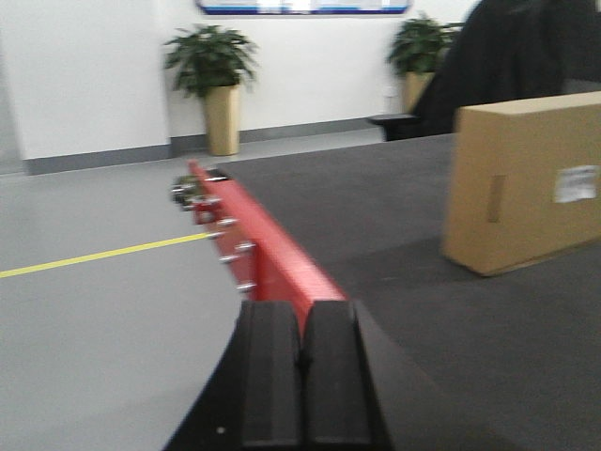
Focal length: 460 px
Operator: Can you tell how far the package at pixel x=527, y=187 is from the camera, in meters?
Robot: 0.506m
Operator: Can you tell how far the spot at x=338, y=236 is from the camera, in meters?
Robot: 0.618m
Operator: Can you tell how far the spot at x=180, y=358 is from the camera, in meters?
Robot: 1.588m
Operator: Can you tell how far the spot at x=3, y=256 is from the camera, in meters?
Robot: 2.262m
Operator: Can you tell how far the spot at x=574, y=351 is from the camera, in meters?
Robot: 0.407m
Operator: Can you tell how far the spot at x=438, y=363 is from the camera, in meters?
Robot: 0.398m
